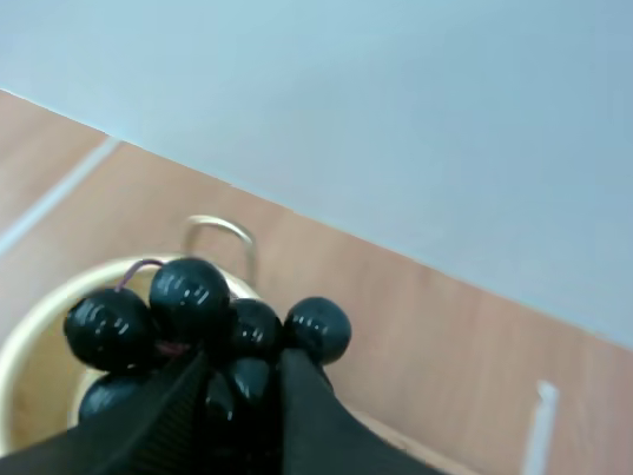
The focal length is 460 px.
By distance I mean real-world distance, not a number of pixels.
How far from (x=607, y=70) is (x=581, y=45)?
0.058ft

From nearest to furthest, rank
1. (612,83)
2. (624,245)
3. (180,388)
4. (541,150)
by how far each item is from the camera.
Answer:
(180,388), (612,83), (541,150), (624,245)

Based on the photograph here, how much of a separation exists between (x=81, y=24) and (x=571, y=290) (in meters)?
0.431

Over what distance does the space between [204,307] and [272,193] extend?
0.295 meters

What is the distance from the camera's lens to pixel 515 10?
0.220 metres

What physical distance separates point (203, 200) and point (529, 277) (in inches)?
11.14

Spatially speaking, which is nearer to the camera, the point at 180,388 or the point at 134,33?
the point at 180,388

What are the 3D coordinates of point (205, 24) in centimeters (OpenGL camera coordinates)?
(-7.5, 14.4, -30.6)

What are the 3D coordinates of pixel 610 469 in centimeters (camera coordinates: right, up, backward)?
(19.1, -15.2, -30.1)

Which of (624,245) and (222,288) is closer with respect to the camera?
(222,288)

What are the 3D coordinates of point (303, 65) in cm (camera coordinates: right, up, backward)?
(-0.9, 11.1, -29.6)

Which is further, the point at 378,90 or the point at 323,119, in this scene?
the point at 323,119

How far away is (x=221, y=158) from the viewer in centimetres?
41.2

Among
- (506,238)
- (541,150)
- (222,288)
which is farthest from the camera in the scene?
(506,238)

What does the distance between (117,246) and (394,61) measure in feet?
0.885

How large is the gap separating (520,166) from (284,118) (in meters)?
0.164

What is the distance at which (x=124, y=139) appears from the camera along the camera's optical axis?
0.462m

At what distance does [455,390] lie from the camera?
0.327 metres

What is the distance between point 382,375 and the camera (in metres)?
0.331

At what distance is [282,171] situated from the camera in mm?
387

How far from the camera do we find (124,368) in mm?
120

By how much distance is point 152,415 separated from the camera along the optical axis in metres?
0.075

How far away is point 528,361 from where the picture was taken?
1.129 ft
